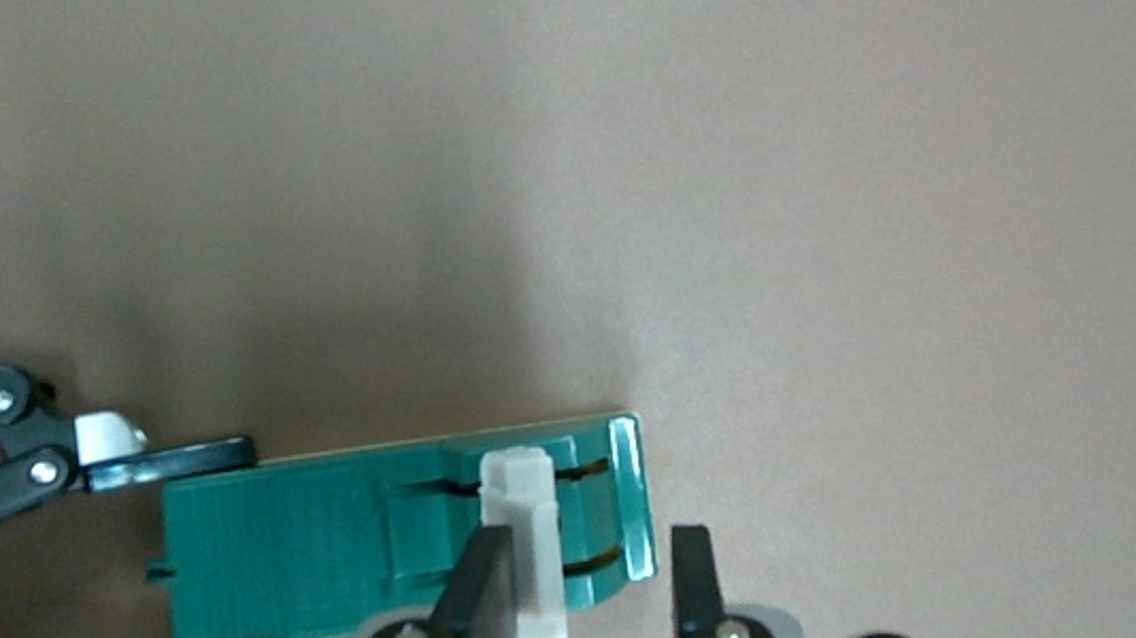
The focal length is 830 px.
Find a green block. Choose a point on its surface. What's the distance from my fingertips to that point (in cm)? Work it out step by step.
Where the fingertips would meet: at (589, 592), depth: about 16.4 cm
Green block: at (290, 549), depth: about 19.9 cm
Forward = object depth - fingertip depth = 19.9 - 16.4 = 3.5 cm
Right of the fingertips: about -7.5 cm
Down from the fingertips: about 0.3 cm
Straight-line distance = sqrt(forward^2 + right^2 + down^2) = sqrt(3.5^2 + (-7.5)^2 + 0.3^2) = 8.3 cm
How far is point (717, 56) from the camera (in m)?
0.257
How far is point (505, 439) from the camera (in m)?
0.204
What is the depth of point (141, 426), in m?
0.222
